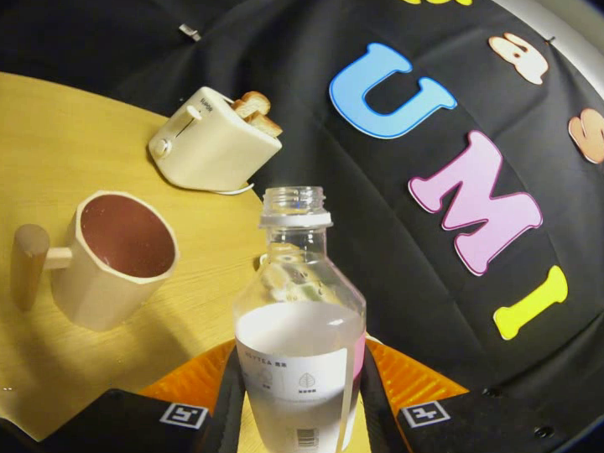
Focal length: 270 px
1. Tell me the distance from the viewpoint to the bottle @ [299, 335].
Approx. 9.6 cm.
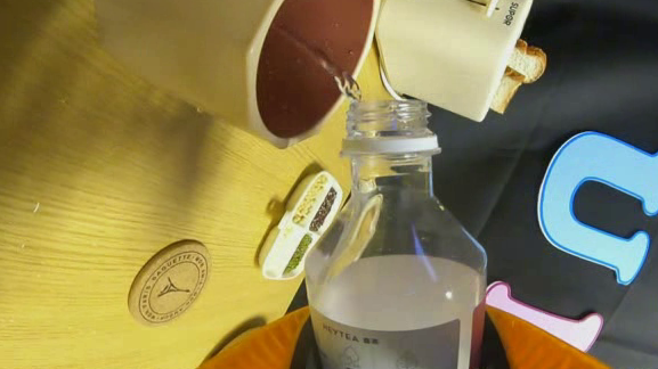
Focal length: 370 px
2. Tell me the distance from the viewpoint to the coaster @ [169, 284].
Approx. 25.7 cm.
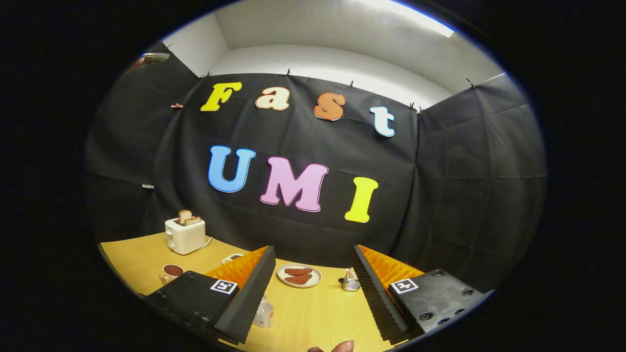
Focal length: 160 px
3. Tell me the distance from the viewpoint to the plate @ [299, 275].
Approx. 59.3 cm.
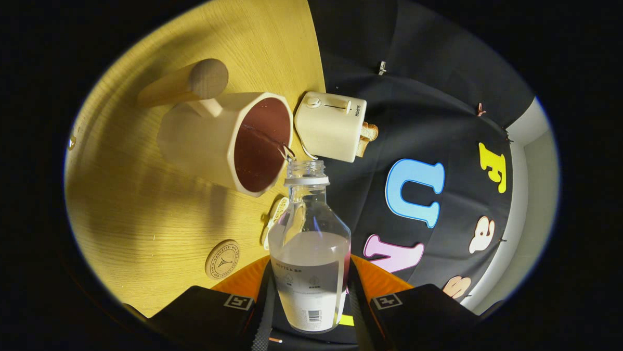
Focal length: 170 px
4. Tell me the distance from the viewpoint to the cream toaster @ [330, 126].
Approx. 36.8 cm.
